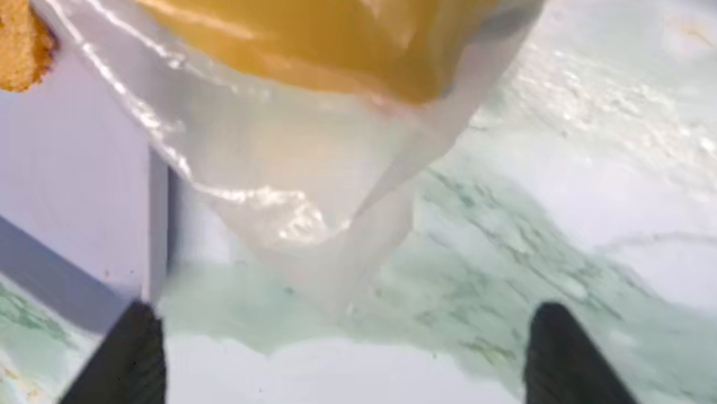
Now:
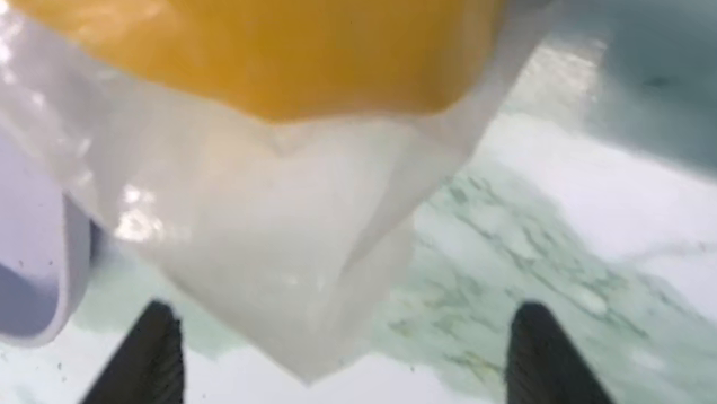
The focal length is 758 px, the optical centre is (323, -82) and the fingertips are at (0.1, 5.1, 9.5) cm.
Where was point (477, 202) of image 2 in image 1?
[482, 206]
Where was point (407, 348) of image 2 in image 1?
[429, 337]
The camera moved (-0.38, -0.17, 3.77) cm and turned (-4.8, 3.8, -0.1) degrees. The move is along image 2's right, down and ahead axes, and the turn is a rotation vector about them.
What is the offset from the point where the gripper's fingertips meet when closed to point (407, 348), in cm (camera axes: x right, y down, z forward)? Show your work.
In image 1: (429, 337)
Lens distortion: small
With the camera's turn undone = (429, 337) rotated by (4.8, -3.8, 0.1) degrees = (374, 255)
Parallax in y = 255 - 348 = -93 px
Pixels from centre = 255 - (-82) = 337 px
Depth = (focal length * move down - pixels from centre * move ahead) / parallax = (758 * (-0.17) - 337 * 3.77) / (-93) = (-128.86 - 1270.49) / (-93) = -1399.35 / (-93) = 15.0 cm
Right of the camera: about 1.7 cm
Down from the camera: about 7.9 cm
Offset = (right, down, depth) - fingertips = (1.7, 7.9, 15.0) - (0.1, 5.1, 9.5) = (1.6, 2.8, 5.5) cm
Between the fingers? no
